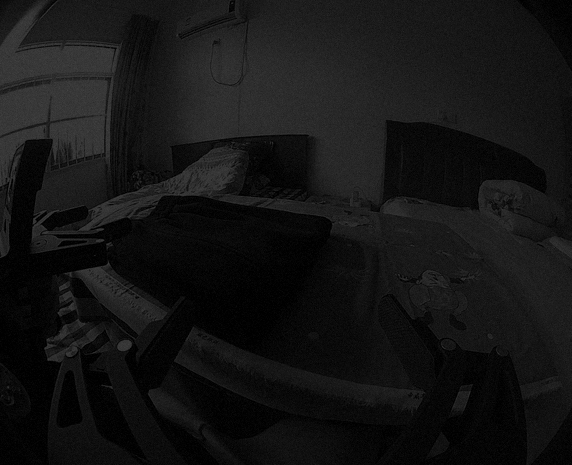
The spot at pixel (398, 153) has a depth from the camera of 140 centimetres.
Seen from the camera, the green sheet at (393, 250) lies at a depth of 38 centimetres.
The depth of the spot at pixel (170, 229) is 27 centimetres.
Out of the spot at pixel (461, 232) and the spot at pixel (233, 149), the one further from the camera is the spot at pixel (233, 149).
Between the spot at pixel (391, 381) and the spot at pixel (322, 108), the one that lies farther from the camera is the spot at pixel (322, 108).
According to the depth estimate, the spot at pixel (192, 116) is 190 centimetres from the camera.
